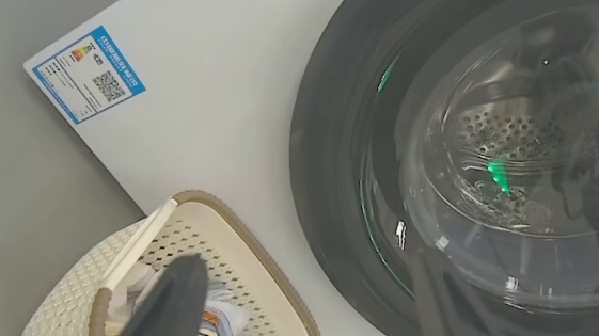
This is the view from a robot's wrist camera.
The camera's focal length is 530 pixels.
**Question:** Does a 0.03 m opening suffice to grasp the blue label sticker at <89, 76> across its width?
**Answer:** Nope.

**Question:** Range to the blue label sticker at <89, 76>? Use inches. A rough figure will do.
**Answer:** About 19 in from the camera.

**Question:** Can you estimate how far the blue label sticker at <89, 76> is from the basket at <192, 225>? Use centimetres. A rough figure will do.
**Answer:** They're about 17 cm apart.

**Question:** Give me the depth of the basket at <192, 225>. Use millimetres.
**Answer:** Maybe 528 mm.

